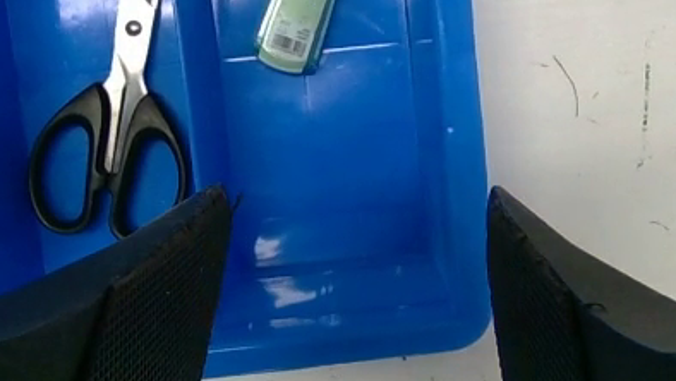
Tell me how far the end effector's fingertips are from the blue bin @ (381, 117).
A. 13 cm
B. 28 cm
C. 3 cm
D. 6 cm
A
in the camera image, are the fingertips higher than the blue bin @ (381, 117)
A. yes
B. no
B
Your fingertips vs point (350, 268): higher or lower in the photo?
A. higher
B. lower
A
